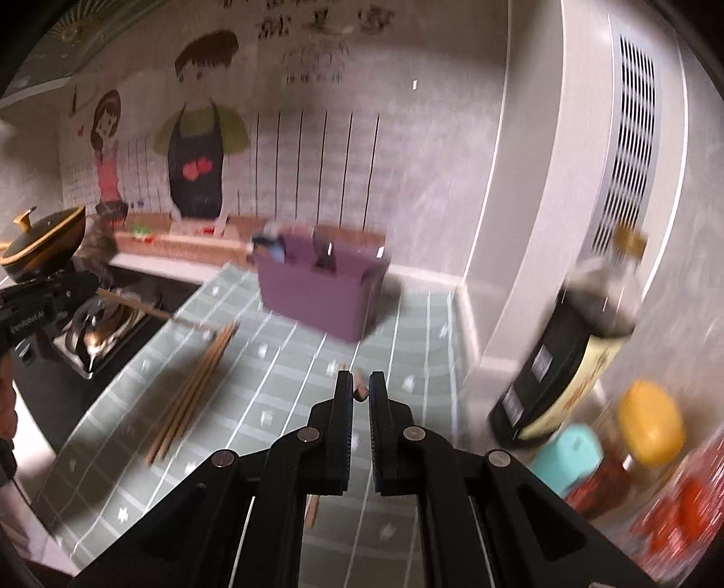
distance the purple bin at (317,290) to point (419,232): 19.6 centimetres
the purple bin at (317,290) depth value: 36.1 centimetres
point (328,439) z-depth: 7.8 centimetres
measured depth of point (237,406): 28.4 centimetres
